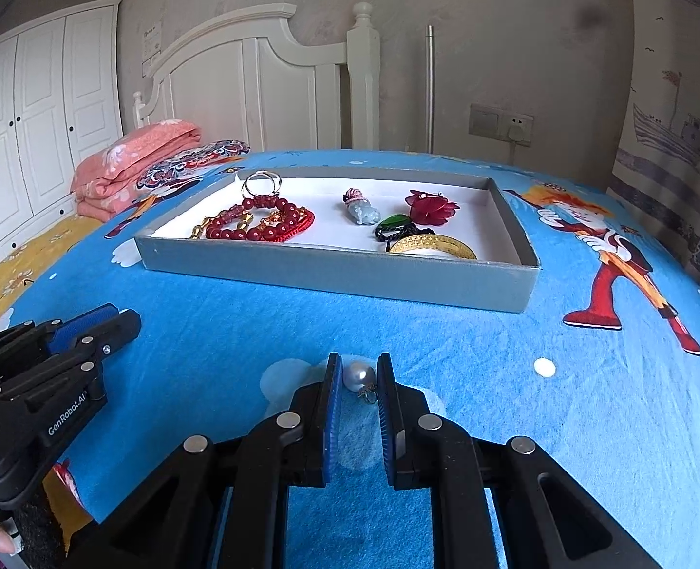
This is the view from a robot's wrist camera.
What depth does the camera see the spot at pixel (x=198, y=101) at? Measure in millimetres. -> 1007 mm
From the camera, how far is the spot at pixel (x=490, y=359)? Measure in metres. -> 0.132 m
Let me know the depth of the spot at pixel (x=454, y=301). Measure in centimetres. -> 16.1 cm
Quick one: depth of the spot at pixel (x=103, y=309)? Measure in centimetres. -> 14.6 cm
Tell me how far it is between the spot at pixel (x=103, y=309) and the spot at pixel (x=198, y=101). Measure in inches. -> 50.5 in
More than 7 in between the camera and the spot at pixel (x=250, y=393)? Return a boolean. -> false
